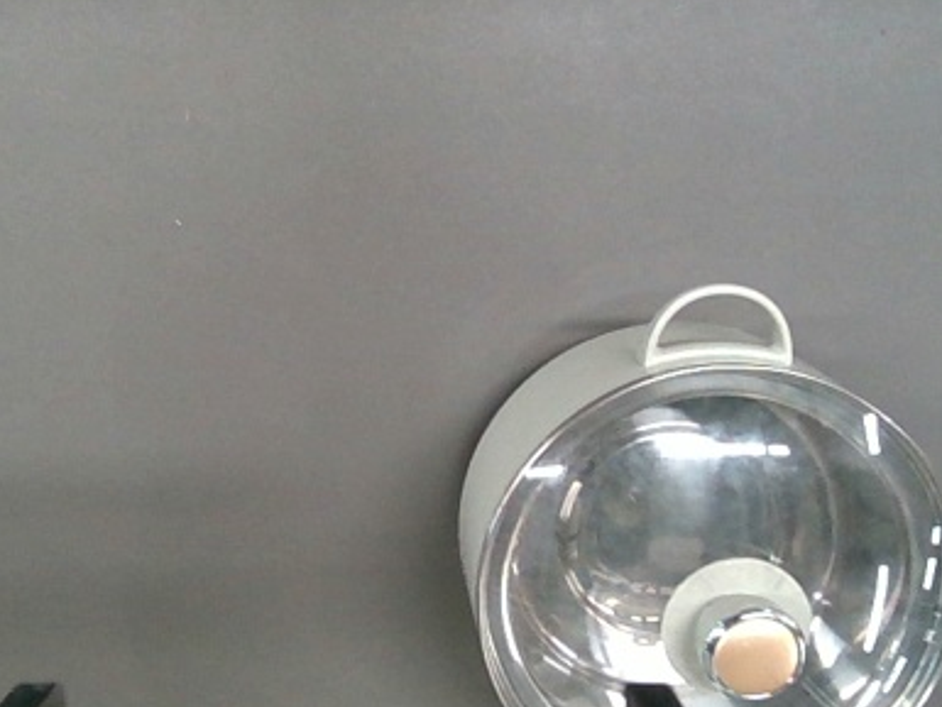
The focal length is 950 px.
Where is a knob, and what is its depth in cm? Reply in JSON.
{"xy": [747, 649], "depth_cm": 41.4}
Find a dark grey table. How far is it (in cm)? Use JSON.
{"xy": [89, 160], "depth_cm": 56.1}
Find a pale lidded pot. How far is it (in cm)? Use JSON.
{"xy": [710, 576], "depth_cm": 43.5}
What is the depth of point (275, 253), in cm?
57.1
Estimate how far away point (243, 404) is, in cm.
59.0
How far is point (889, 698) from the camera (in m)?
0.48
